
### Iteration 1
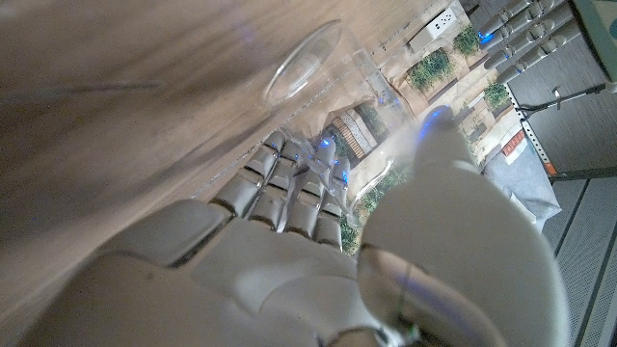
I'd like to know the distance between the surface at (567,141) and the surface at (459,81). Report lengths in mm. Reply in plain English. ~1721 millimetres
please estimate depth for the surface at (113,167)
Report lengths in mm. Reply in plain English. Roughly 78 millimetres.
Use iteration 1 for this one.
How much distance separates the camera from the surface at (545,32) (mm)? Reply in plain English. Around 269 millimetres.
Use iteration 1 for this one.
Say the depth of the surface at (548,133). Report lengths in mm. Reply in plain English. The camera is 1721 millimetres from the surface at (548,133).

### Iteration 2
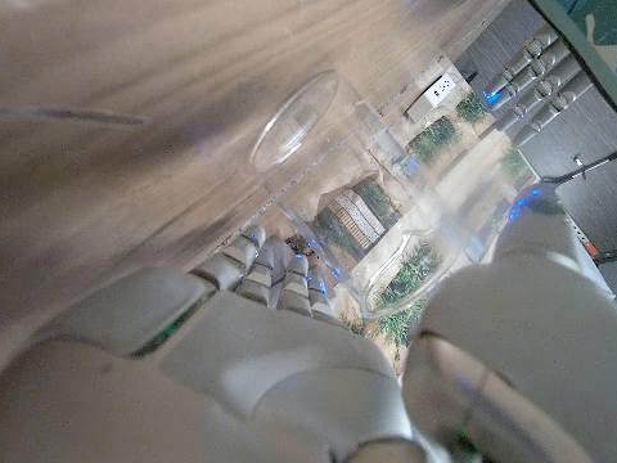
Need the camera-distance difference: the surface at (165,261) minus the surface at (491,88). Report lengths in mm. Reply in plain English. -170 millimetres, approximately.
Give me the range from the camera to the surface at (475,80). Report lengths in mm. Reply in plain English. Looks like 1859 millimetres.
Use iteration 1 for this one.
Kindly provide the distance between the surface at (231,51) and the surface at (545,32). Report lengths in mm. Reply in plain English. The distance is about 399 millimetres.
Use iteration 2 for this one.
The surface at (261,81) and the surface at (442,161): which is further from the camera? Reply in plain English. The surface at (442,161), it's more distant.
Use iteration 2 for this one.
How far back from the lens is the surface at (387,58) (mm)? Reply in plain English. I'd estimate 195 millimetres.
